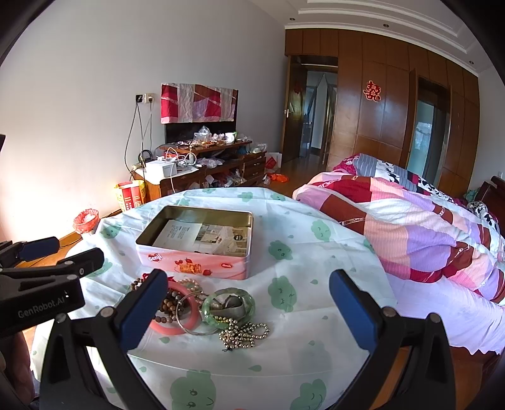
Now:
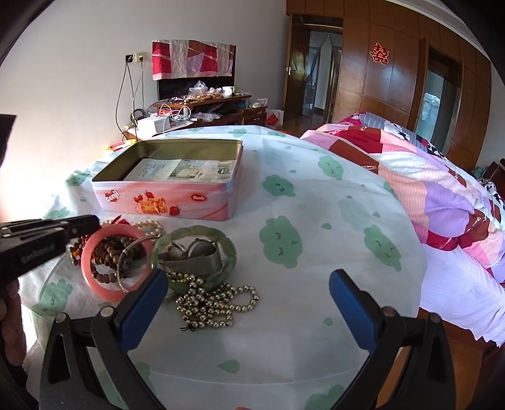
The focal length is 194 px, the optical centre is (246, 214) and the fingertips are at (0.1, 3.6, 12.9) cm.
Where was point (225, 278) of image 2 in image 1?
[248, 319]
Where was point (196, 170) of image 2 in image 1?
[216, 236]
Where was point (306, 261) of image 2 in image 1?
[298, 307]
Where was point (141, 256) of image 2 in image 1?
[187, 305]
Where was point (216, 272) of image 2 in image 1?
[242, 316]
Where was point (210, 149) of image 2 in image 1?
[226, 217]
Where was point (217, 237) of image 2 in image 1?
[242, 294]
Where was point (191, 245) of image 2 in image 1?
[227, 299]
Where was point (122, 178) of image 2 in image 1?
[154, 238]
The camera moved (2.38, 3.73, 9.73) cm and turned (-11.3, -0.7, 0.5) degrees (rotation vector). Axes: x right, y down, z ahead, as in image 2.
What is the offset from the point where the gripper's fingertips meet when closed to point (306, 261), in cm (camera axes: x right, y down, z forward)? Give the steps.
In image 1: (298, 307)
Lens distortion: too large to triangulate
Estimated depth ~ 17.2 cm
Right of the camera ~ 5.6 cm
Down from the camera ~ 4.4 cm
Offset = (right, down, depth) - fingertips = (5.6, 4.4, 17.2) - (0.1, 3.6, 12.9) = (5.5, 0.8, 4.3) cm
Between the fingers? no
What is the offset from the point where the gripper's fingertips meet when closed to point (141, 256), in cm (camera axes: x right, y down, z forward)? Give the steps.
In image 1: (187, 305)
Lens distortion: too large to triangulate
Estimated depth ~ 16.6 cm
Right of the camera ~ -10.2 cm
Down from the camera ~ 4.1 cm
Offset = (right, down, depth) - fingertips = (-10.2, 4.1, 16.6) - (0.1, 3.6, 12.9) = (-10.3, 0.5, 3.7) cm
Between the fingers? no
